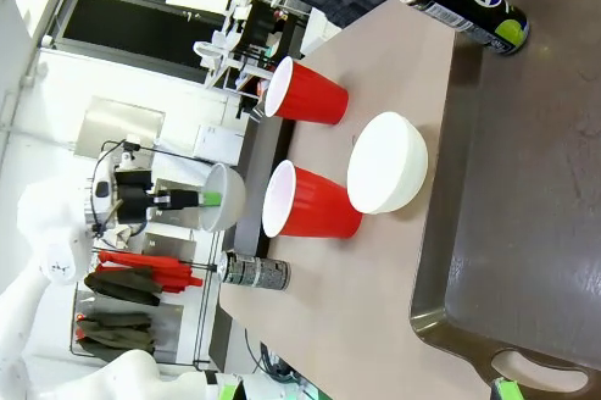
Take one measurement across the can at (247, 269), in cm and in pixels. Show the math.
Real size ~ 12.2 cm
Edges: (217, 265), (289, 276)
Size in pixels = sqrt((289 - 217)**2 + (276 - 265)**2) = 73 px
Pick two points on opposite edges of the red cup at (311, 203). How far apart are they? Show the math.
Real size ~ 7.5 cm
Edges: (311, 235), (312, 173)
Size in pixels = sqrt((312 - 311)**2 + (235 - 173)**2) = 62 px
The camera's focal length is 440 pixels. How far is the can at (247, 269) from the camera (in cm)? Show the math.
Distance from the camera = focal length * real size / size in pixels = 440 * 12.2 / 73 = 73.5 cm
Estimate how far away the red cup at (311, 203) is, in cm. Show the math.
Distance from the camera = focal length * real size / size in pixels = 440 * 7.5 / 62 = 53.2 cm
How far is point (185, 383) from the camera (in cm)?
90.5
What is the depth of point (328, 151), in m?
0.681
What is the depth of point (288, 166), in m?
0.528
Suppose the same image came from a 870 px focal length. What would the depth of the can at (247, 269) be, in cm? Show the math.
Distance from the camera = focal length * real size / size in pixels = 870 * 12.2 / 73 = 145.4 cm
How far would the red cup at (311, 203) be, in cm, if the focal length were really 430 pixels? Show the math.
Distance from the camera = focal length * real size / size in pixels = 430 * 7.5 / 62 = 52.0 cm
